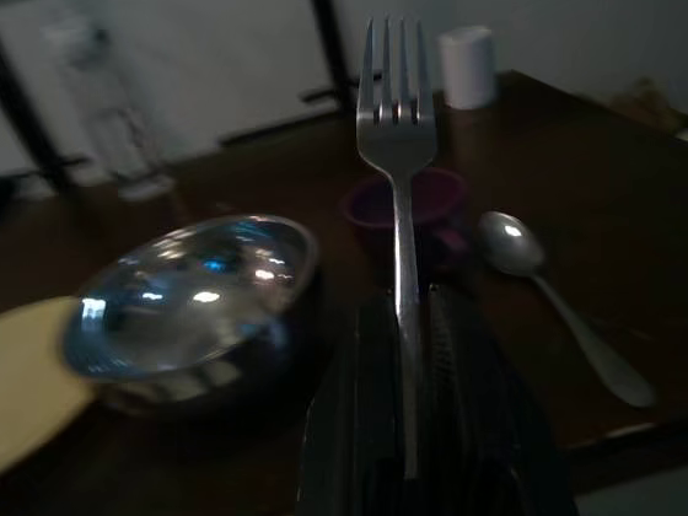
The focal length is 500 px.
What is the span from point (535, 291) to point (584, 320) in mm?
42

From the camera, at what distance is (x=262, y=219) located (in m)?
0.364

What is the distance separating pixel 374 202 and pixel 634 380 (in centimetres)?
21.9

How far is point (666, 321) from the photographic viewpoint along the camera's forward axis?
28.9 centimetres

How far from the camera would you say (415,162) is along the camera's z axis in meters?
0.136

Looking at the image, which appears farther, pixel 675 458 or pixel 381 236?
pixel 381 236

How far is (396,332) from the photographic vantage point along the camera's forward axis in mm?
89

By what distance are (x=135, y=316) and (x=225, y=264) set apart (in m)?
0.069

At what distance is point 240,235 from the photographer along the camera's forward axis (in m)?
0.368

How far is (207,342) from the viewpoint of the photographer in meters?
0.334

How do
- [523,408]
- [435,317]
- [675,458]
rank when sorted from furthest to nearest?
[675,458] > [435,317] > [523,408]

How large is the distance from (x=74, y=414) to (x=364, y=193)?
0.250 m

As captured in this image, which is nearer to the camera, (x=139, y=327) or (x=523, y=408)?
(x=523, y=408)

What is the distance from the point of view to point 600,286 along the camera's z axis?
1.076ft

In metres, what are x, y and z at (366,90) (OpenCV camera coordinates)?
(0.007, -0.053, 0.155)

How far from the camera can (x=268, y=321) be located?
10.56 inches

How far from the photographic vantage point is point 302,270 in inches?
12.16

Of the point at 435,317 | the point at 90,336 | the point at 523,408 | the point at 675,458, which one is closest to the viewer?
the point at 523,408

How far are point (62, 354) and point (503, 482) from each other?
0.292 m

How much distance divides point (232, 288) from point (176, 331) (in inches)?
1.86

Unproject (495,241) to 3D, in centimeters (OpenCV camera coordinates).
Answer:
(11.2, -1.2, 36.7)

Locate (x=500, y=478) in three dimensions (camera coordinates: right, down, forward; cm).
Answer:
(2.0, 2.8, 6.3)
